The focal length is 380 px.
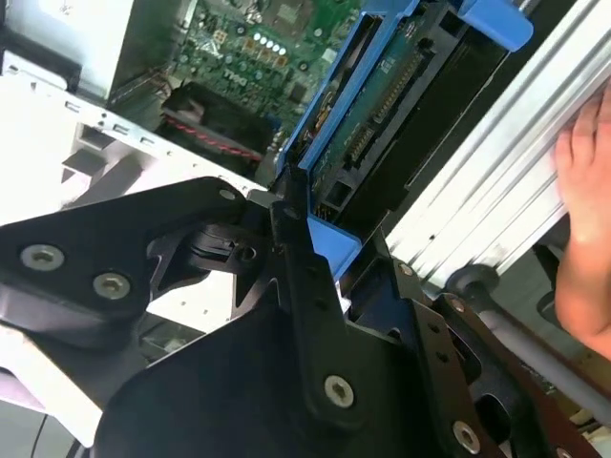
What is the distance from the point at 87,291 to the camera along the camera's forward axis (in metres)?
0.06

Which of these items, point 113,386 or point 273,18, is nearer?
point 113,386

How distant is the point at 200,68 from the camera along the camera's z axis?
41.5 cm

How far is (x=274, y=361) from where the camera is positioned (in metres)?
0.07

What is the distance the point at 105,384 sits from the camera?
62 mm

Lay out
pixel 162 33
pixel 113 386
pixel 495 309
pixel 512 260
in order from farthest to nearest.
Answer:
pixel 512 260 > pixel 495 309 > pixel 162 33 > pixel 113 386

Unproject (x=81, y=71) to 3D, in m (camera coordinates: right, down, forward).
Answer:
(-0.169, -0.119, 0.285)

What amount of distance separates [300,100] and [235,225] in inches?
13.98

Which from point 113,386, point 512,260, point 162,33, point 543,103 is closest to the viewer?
point 113,386

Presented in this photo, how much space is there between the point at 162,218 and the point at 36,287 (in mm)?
32

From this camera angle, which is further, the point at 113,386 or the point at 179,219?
the point at 179,219

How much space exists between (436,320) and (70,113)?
0.31 metres

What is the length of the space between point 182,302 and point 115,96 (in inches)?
16.02

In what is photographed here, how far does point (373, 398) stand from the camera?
0.07 metres

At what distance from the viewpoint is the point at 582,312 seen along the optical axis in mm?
586

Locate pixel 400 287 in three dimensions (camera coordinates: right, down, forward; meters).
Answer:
(0.029, 0.018, 0.112)

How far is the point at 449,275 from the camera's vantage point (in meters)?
0.59

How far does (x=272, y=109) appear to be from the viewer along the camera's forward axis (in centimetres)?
43.8

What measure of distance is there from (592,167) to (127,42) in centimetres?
50.5

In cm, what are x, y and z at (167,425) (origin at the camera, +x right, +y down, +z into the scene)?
(-2.0, 2.9, 5.5)

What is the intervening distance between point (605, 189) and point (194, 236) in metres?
0.52

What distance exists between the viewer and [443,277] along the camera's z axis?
0.59 m

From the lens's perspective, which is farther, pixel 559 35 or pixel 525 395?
pixel 559 35
